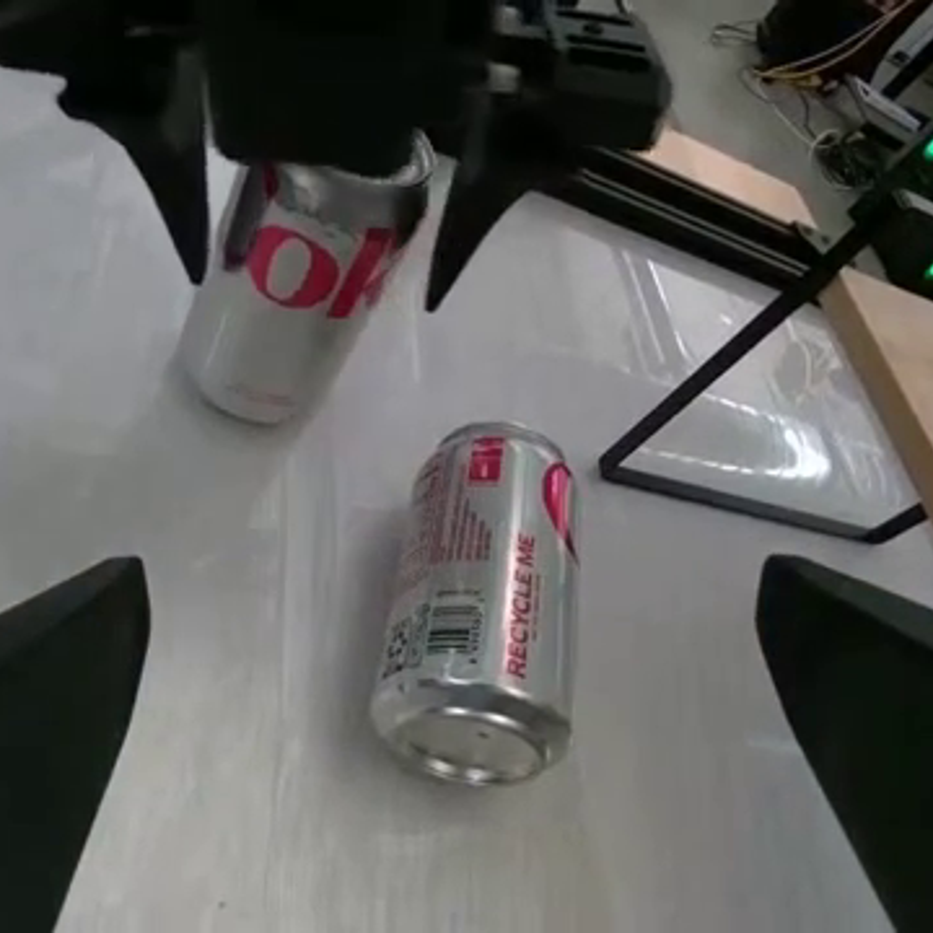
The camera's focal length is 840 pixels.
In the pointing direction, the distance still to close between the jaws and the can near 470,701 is 11.3 cm.
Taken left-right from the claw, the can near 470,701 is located 1.7 cm to the right.
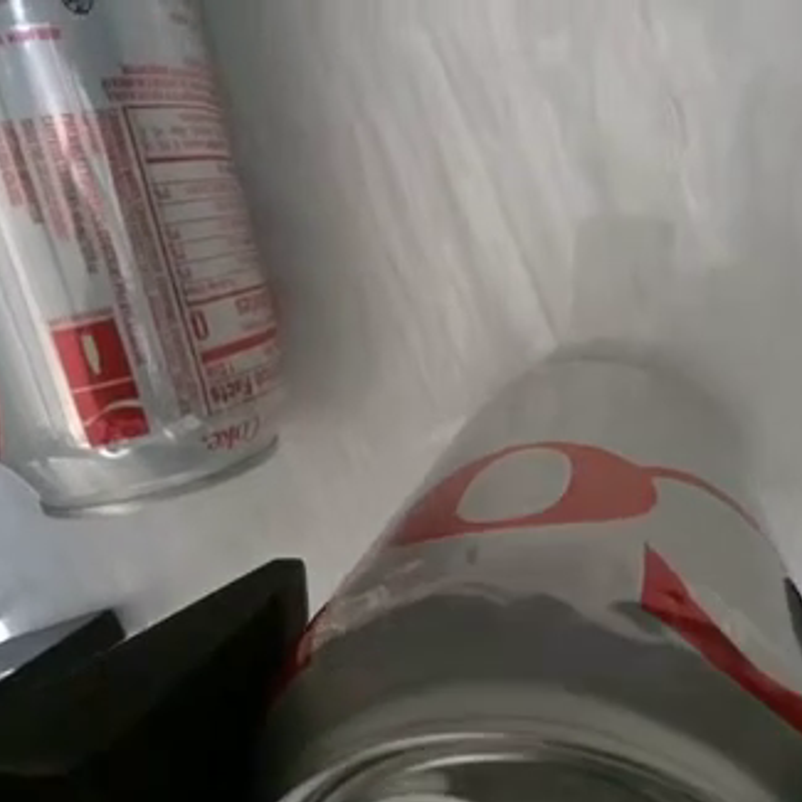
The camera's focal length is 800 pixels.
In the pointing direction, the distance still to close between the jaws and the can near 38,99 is 4.2 cm.
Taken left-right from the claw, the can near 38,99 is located 8.0 cm to the left.
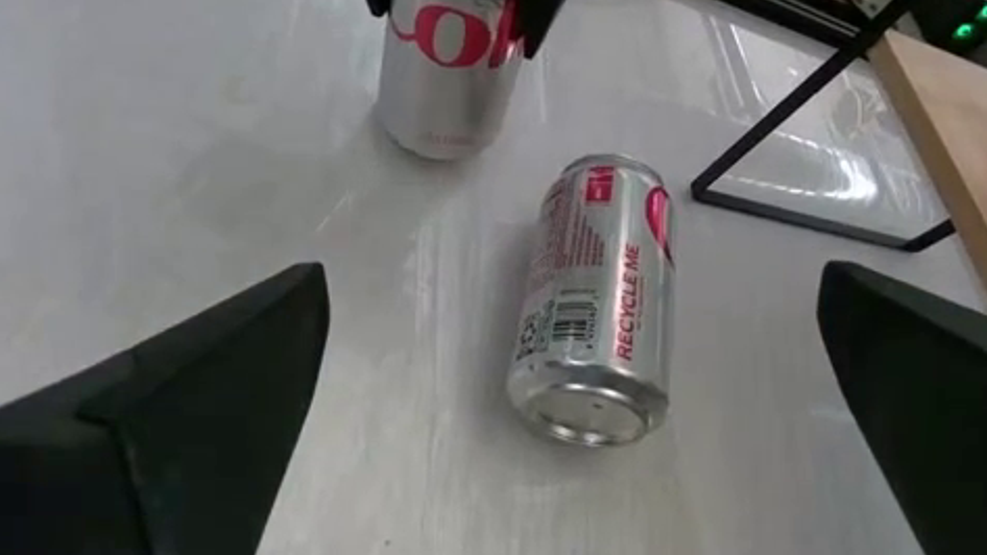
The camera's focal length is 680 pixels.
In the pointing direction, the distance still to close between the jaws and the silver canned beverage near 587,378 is 11.3 cm.
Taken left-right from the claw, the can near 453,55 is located 3.6 cm to the left.
